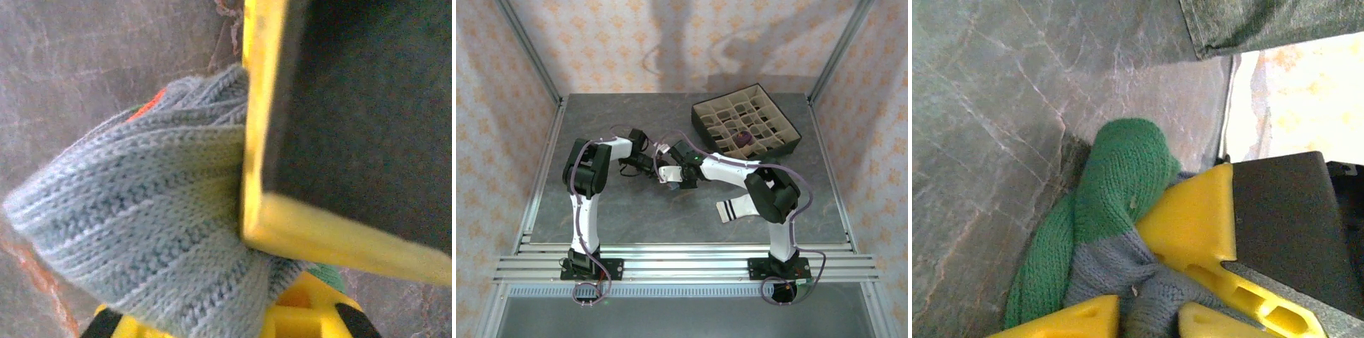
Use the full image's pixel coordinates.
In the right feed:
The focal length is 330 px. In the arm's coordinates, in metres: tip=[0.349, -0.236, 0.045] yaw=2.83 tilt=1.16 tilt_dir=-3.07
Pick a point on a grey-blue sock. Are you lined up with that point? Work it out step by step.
Grey-blue sock: at (1118, 248)
Spot straight below the gripper: (1054, 301)
Gap right in the picture ≈ -0.001 m
Gap up in the picture ≈ 0.021 m
Picture right, in the arm's axes = (cos(yaw), sin(yaw)) = (cos(2.83), sin(2.83)) = (-0.952, 0.307)
Picture up, in the arm's axes = (-sin(yaw), cos(yaw)) = (-0.307, -0.952)
Move = gap right × picture right + gap up × picture up = -0.001 × (-0.952, 0.307) + 0.021 × (-0.307, -0.952) = (-0.005, -0.020) m
New position = tip + move = (0.349, -0.236) + (-0.005, -0.020) = (0.344, -0.256) m
Distance to move = √((-0.005)² + (-0.020)²) = 0.021 m
Lined up (within 0.02 m)? 0.021 ≥ 0.02, so no
